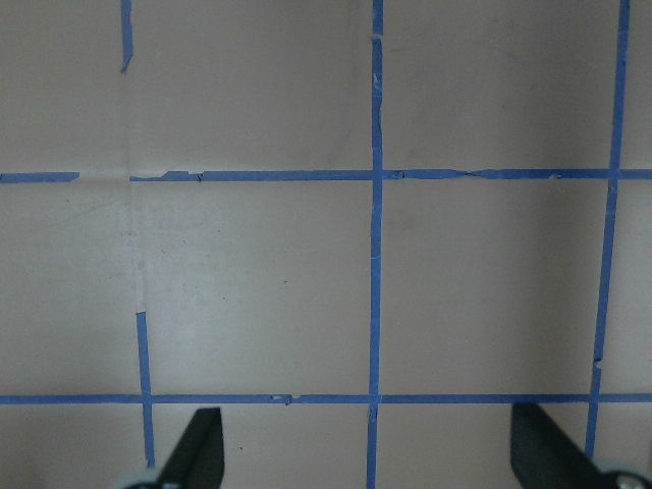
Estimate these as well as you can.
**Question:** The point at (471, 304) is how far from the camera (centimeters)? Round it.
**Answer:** Along the camera's viewing axis, the point at (471, 304) is 50 centimeters out.

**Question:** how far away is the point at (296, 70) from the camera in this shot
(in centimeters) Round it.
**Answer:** The estimated depth of the point at (296, 70) from the camera is 46 centimeters.

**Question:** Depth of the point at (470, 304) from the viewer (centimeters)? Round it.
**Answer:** The point at (470, 304) sits 50 centimeters from the camera.

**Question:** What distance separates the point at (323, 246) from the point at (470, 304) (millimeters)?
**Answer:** The distance separating the point at (323, 246) and the point at (470, 304) is roughly 168 millimeters.

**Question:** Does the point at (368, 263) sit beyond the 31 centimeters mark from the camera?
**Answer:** yes

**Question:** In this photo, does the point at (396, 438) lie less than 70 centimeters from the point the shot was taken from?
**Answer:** yes

